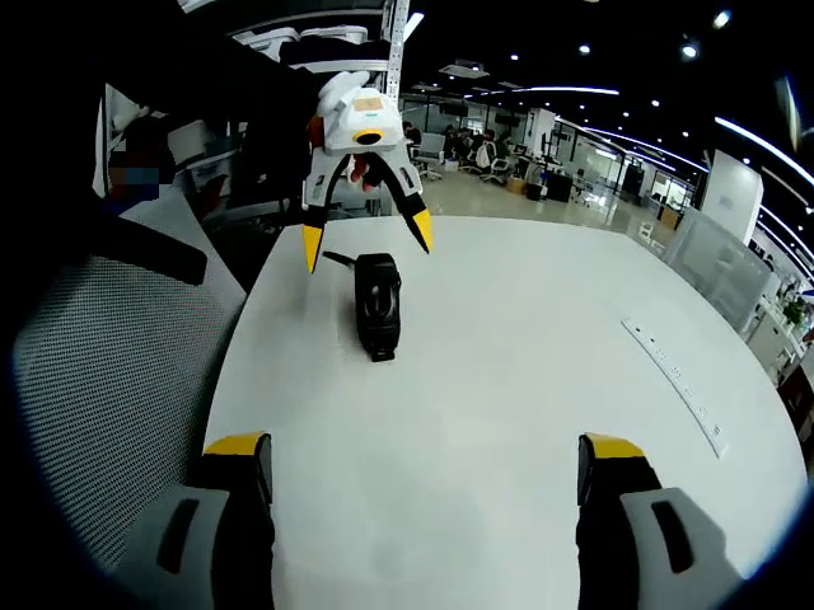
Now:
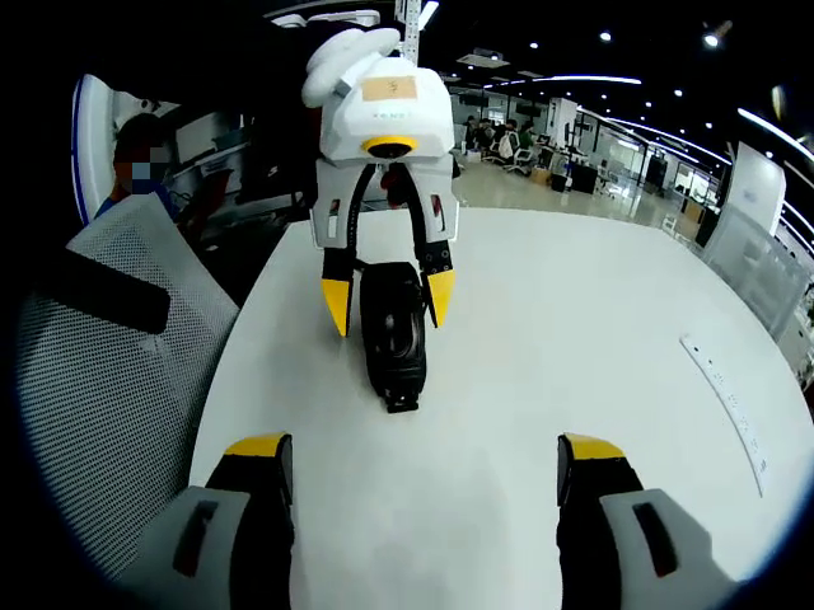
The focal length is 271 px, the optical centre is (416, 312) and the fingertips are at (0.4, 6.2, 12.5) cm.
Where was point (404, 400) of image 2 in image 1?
[384, 351]
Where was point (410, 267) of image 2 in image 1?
[389, 256]
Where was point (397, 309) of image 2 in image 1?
[380, 282]
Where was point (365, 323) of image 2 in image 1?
[357, 298]
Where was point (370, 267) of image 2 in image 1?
[362, 255]
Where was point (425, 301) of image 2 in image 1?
[399, 281]
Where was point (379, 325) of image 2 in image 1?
[367, 293]
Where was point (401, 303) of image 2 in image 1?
[383, 278]
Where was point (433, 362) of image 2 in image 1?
[405, 329]
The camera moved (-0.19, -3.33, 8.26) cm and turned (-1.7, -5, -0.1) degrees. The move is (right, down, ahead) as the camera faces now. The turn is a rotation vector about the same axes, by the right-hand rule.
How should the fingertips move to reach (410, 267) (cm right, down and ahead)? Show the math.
Match in image 1: (389, 256)
Lens distortion: too large to triangulate
Depth ≈ 19.3 cm
Right of the camera = (x - centre x) * depth / focal length = (410 - 416) * 19.3 / 271 = -0.4 cm
Down from the camera = (y - centre y) * depth / focal length = (267 - 312) * 19.3 / 271 = -3.2 cm
Offset = (right, down, depth) - fingertips = (-0.4, -3.2, 19.3) - (0.4, 6.2, 12.5) = (-0.8, -9.4, 6.8) cm
Would closing now pinch that exact spot? no
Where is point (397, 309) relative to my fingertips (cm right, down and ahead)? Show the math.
Match in image 1: (380, 282)
Lens distortion: small
Corrected for the turn = (380, 282) rotated by (1.7, 5, 0.1) degrees = (404, 274)
Shift in y = 274 - 309 = -35 px
Pixels from centre = 274 - 312 = -38 px
Depth = (focal length * move down - pixels from centre * move ahead) / shift = (271 * (-3.33) - (-38) * 8.26) / (-35) = (-902.43 - (-313.88)) / (-35) = -588.55 / (-35) = 16.8 cm
Right of the camera = (x - centre x) * depth / focal length = (397 - 416) * 16.8 / 271 = -1.2 cm
Down from the camera = (y - centre y) * depth / focal length = (309 - 312) * 16.8 / 271 = -0.2 cm
Offset = (right, down, depth) - fingertips = (-1.2, -0.2, 16.8) - (0.4, 6.2, 12.5) = (-1.6, -6.4, 4.3) cm
Would closing now pinch that exact spot? no
